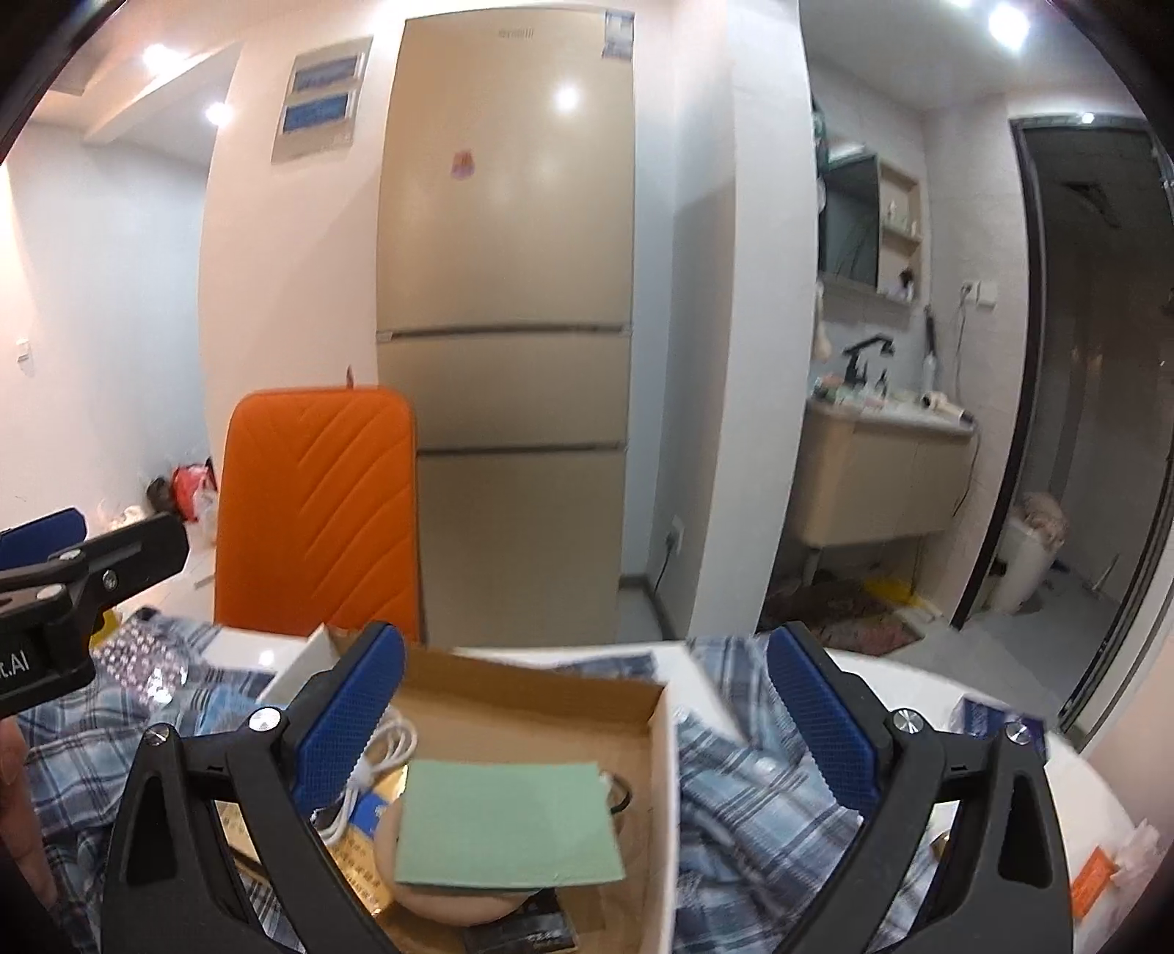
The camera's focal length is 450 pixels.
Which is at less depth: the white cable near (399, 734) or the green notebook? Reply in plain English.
Looks like the green notebook.
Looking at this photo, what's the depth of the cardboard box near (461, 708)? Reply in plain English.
Looks like 26.3cm.
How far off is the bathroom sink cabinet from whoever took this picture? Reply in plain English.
Somewhere near 112.1cm.
